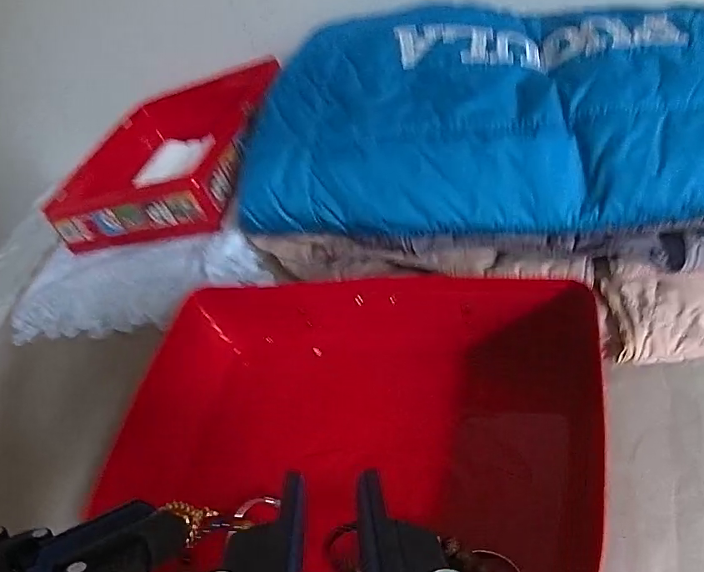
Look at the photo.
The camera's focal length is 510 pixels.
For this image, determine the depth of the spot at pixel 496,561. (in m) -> 0.215 metres
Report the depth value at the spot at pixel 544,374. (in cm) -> 27.8 centimetres
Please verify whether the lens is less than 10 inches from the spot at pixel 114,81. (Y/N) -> N
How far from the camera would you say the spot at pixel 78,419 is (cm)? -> 37.6 centimetres
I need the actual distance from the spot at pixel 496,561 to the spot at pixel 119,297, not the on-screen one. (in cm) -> 37.9 centimetres
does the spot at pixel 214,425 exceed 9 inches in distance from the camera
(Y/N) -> Y
